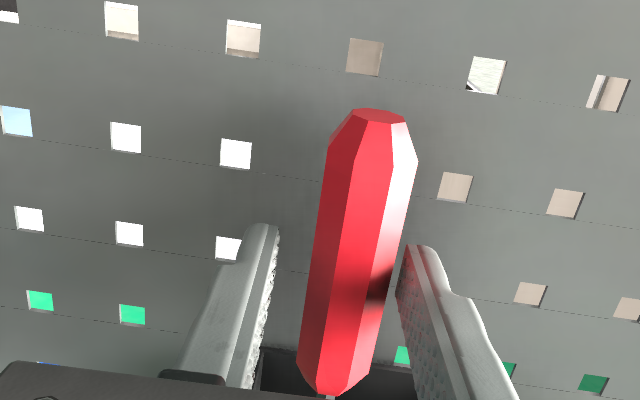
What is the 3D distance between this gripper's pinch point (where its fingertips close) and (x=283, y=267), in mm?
36

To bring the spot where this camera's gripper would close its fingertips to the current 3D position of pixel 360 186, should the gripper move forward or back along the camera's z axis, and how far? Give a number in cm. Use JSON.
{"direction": "back", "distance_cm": 3.1}

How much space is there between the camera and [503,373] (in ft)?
0.35

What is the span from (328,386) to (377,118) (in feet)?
0.30

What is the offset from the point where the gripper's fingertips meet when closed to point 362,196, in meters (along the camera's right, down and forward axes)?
(0.005, -0.021, -0.030)

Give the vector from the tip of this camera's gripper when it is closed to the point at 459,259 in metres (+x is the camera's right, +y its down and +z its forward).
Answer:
(0.047, 0.002, 0.022)

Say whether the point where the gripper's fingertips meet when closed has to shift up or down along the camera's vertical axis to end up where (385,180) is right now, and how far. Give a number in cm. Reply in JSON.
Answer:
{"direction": "up", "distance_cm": 2.6}

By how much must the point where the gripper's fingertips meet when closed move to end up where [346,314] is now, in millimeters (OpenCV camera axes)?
(2, 15, -13)

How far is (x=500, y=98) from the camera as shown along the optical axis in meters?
0.16

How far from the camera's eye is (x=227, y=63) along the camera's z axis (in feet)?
0.53

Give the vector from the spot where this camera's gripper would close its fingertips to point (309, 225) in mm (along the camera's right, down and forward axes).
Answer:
(-10, -11, 20)

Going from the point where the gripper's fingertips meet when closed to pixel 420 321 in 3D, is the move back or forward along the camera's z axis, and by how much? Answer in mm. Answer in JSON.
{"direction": "back", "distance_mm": 36}

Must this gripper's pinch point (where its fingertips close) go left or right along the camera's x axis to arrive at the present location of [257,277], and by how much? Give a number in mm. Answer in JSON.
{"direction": "left", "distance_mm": 23}

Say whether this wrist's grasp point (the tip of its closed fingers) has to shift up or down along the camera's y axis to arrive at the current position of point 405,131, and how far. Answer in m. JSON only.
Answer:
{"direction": "up", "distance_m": 0.039}

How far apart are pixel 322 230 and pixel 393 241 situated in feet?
0.07

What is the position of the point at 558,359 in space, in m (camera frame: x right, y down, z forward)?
(0.100, 0.067, 0.202)

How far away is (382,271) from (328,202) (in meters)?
0.03

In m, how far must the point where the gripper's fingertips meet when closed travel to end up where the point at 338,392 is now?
0.05

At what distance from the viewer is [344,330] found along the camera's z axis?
153 mm

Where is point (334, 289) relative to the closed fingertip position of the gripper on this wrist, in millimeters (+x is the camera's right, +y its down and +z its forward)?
(-2, 7, -17)
